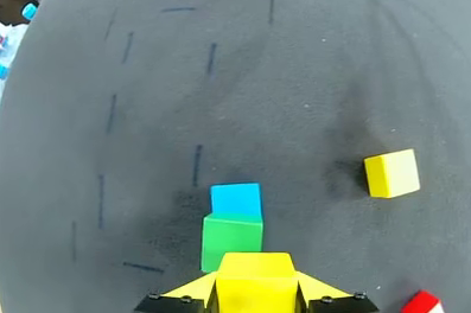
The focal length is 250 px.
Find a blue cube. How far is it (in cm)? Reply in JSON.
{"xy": [229, 198], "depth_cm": 15.6}
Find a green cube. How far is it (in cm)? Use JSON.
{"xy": [227, 234], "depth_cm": 12.7}
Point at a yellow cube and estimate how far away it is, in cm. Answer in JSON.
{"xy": [390, 172], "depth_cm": 15.4}
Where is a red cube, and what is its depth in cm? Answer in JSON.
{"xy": [422, 312], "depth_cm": 15.6}
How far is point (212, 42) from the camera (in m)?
0.188
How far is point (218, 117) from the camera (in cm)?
18.6
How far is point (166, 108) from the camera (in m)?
0.186
